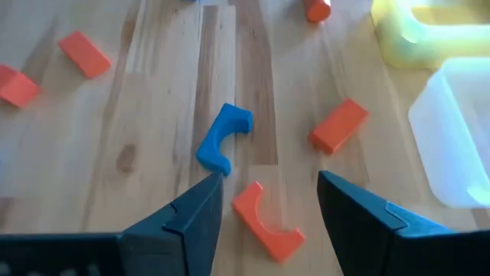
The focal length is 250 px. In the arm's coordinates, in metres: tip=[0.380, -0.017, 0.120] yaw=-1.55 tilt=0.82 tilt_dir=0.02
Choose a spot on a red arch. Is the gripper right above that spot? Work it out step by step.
Red arch: at (256, 225)
Where the gripper would land: (261, 218)
Offset right in the picture ~ -0.004 m
Offset up in the picture ~ -0.006 m
Picture right, in the arm's axes = (cos(yaw), sin(yaw)) = (cos(-1.55), sin(-1.55)) = (0.021, -1.000)
Picture up, in the arm's axes = (-sin(yaw), cos(yaw)) = (1.000, 0.021)
Move = offset right * picture right + offset up * picture up = -0.004 * (0.021, -1.000) + (-0.006) * (1.000, 0.021) = (-0.006, 0.004) m
Target = tip + move = (0.380, -0.017) + (-0.006, 0.004) = (0.374, -0.013) m
Distance to move = sqrt((-0.006)**2 + 0.004**2) = 0.007 m
Lined up (within 0.02 m)? 0.007 < 0.02, so yes
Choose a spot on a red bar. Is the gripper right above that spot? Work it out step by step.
Red bar: at (338, 125)
Where the gripper would land: (261, 218)
Offset right in the picture ~ 0.081 m
Offset up in the picture ~ 0.093 m
Picture right, in the arm's axes = (cos(yaw), sin(yaw)) = (cos(-1.55), sin(-1.55)) = (0.021, -1.000)
Picture up, in the arm's axes = (-sin(yaw), cos(yaw)) = (1.000, 0.021)
Move = offset right * picture right + offset up * picture up = 0.081 * (0.021, -1.000) + 0.093 * (1.000, 0.021) = (0.095, -0.079) m
Target = tip + move = (0.380, -0.017) + (0.095, -0.079) = (0.475, -0.096) m
Distance to move = sqrt(0.095**2 + (-0.079)**2) = 0.124 m
Lined up (within 0.02 m)? 0.124 >= 0.02, so no
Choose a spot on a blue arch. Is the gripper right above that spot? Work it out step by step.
Blue arch: at (213, 139)
Where the gripper would land: (261, 218)
Offset right in the picture ~ -0.043 m
Offset up in the picture ~ 0.069 m
Picture right, in the arm's axes = (cos(yaw), sin(yaw)) = (cos(-1.55), sin(-1.55)) = (0.021, -1.000)
Picture up, in the arm's axes = (-sin(yaw), cos(yaw)) = (1.000, 0.021)
Move = offset right * picture right + offset up * picture up = -0.043 * (0.021, -1.000) + 0.069 * (1.000, 0.021) = (0.068, 0.044) m
Target = tip + move = (0.380, -0.017) + (0.068, 0.044) = (0.448, 0.027) m
Distance to move = sqrt(0.068**2 + 0.044**2) = 0.081 m
Lined up (within 0.02 m)? 0.081 >= 0.02, so no
